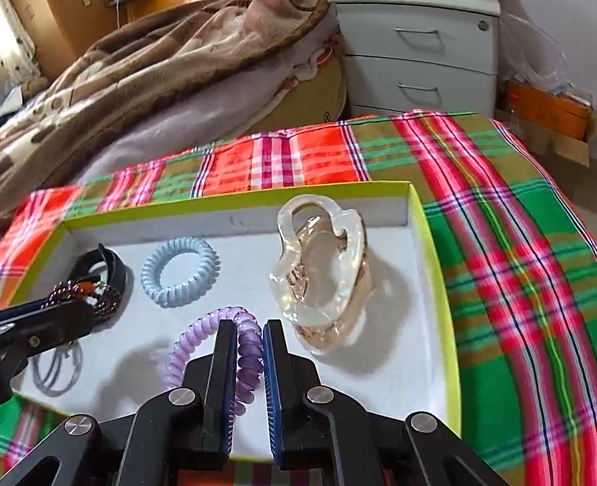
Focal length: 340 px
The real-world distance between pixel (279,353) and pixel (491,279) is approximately 5.8 in.
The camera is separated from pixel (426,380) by 5.7 in.
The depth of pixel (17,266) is 9.6 in.
